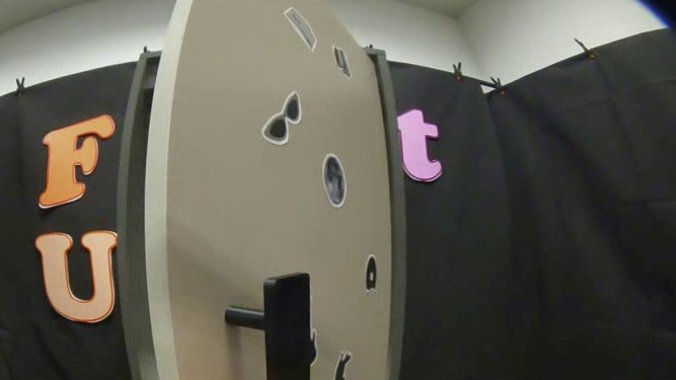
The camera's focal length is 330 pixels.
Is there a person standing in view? No, nobody is in view.
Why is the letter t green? The letter t is actually pinkish purple, not green.
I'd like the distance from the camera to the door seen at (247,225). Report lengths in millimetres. Around 157 mm.
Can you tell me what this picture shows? A beige door with a black handle and several stickers stands in a dark frame, with black fabric hung on both sides and colourful letters on it.
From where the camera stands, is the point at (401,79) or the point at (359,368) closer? The point at (359,368), I think.
